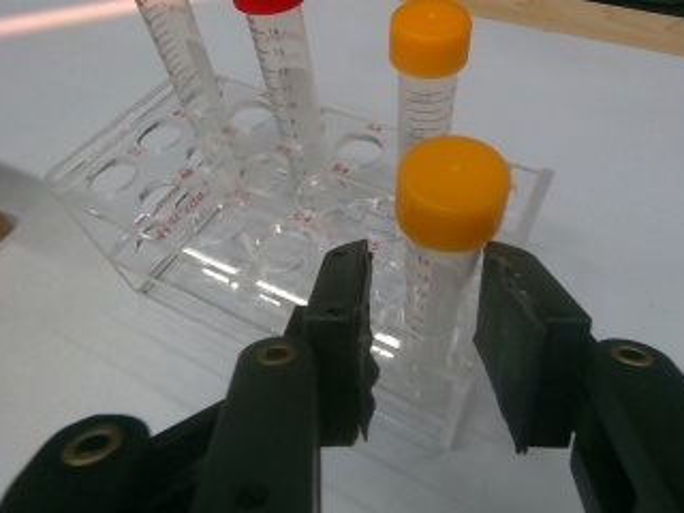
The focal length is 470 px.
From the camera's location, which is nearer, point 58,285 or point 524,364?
point 524,364

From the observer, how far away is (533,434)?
7.8 centimetres

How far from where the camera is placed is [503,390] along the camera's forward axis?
0.284 feet

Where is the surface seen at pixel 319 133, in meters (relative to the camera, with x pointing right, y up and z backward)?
(-0.008, 0.044, -0.168)

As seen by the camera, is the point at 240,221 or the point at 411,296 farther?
the point at 240,221

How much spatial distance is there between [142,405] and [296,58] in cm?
14.4

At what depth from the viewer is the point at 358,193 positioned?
15.3 cm

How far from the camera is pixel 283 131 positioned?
0.168m

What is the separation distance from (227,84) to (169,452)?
6.45 inches

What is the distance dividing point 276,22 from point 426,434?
5.79 inches

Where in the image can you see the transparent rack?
(142,229)

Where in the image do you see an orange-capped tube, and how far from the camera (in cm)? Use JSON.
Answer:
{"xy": [441, 266], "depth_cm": 9.0}

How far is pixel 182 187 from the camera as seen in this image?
164 mm

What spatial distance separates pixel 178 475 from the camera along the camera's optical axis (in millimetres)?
66

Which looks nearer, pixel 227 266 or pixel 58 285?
pixel 227 266

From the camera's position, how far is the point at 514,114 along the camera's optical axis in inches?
10.75

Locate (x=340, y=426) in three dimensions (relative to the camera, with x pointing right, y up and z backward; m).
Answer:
(0.000, -0.028, -0.078)

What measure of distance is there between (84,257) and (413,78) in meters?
0.194

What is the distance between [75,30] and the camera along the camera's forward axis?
0.377 meters
